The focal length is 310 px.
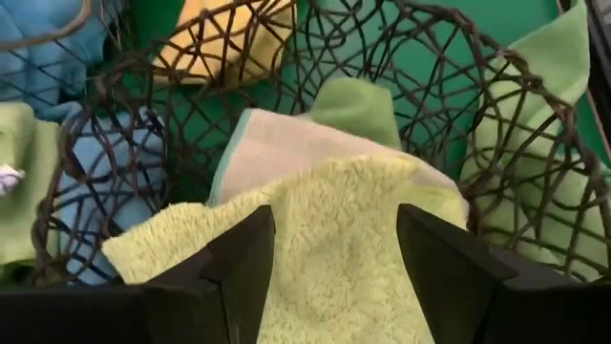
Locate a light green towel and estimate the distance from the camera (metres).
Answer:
[315,220], 0.141 metres

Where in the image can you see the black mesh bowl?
(115,105)

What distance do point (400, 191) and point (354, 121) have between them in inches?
4.00

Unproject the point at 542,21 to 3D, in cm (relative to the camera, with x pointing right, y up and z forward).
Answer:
(26.9, 17.0, 34.6)

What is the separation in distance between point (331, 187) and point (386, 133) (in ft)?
0.39

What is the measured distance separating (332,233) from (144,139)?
16.5 centimetres

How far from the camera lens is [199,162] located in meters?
0.27

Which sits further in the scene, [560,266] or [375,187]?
[560,266]

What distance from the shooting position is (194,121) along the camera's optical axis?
269 millimetres

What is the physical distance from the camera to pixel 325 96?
261mm

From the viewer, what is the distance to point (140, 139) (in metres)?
0.23

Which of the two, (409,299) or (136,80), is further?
(136,80)

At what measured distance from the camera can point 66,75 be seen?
0.999 ft

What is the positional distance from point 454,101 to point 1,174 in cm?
32.3

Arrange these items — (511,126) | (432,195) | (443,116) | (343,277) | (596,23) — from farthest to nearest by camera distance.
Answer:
1. (596,23)
2. (443,116)
3. (511,126)
4. (432,195)
5. (343,277)

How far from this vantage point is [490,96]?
21.7cm

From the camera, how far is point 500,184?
22.4 cm

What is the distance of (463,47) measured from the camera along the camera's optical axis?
1.095 ft

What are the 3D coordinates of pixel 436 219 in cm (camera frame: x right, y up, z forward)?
(3.9, -1.4, 9.1)
